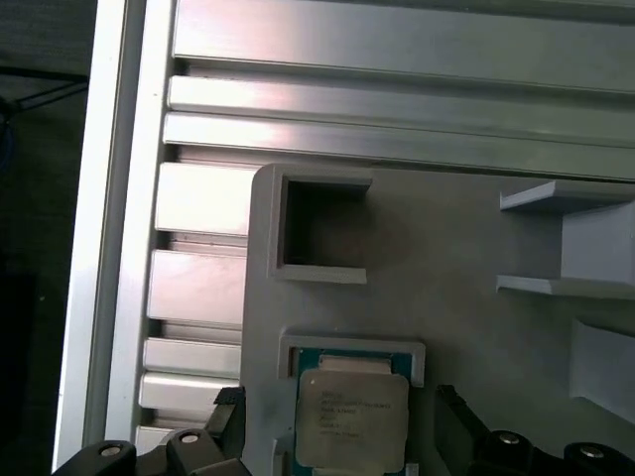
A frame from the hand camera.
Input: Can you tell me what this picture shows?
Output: A robot gripper's black fingers reach over a grey holder with a computer processor in one of its slots, resting on a slatted metal surface.
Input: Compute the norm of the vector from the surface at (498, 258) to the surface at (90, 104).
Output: 7.7 in.
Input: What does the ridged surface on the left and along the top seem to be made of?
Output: Shiny silver metal, likely aluminium.
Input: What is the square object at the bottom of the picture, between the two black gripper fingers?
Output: It is a computer processor chip with a metal lid.
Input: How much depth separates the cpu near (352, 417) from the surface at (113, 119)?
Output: 1.1 in.
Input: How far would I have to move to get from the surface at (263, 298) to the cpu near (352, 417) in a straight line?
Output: 2.3 in.
